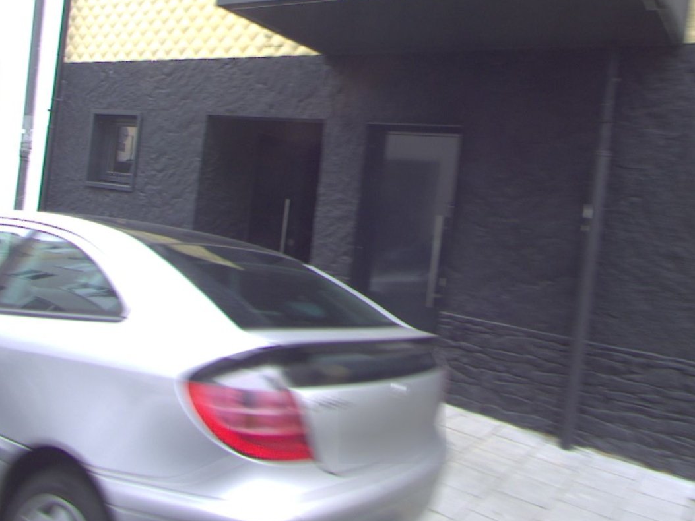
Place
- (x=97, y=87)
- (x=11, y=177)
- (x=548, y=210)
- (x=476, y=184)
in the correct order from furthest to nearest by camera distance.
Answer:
(x=11, y=177) → (x=97, y=87) → (x=476, y=184) → (x=548, y=210)

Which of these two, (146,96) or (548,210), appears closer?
(548,210)

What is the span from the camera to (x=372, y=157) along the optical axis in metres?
6.24

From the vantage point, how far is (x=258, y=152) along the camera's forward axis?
8096 millimetres

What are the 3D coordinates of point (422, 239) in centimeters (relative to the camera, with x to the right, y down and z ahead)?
(70, -19, 598)

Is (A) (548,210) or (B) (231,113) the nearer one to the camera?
(A) (548,210)

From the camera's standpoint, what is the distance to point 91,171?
8.42m

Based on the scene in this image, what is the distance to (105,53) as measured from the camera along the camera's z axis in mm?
8335

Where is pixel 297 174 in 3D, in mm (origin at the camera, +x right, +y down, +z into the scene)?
(-673, -1135, 8917)

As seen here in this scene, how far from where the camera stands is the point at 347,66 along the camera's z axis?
628 centimetres

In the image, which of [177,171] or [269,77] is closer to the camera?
[269,77]

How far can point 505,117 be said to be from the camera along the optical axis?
534 cm

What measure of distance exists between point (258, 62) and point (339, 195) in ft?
5.86

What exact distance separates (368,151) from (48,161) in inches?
191

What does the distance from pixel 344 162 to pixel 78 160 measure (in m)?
4.21

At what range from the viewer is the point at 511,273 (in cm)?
532

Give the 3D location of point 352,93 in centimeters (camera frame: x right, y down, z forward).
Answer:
(5, -155, 622)

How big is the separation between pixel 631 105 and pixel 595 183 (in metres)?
0.62

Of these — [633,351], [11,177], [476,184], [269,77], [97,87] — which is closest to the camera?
[633,351]

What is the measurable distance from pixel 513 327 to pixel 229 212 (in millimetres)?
3850

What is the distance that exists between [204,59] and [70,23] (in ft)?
8.60

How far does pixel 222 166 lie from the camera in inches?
296

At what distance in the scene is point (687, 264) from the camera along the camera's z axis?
15.0ft
